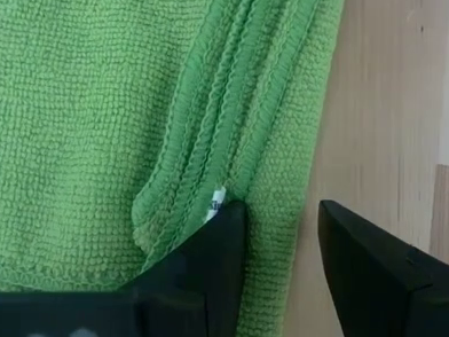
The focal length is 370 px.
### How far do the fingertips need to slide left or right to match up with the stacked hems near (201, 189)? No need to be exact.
left 2 centimetres

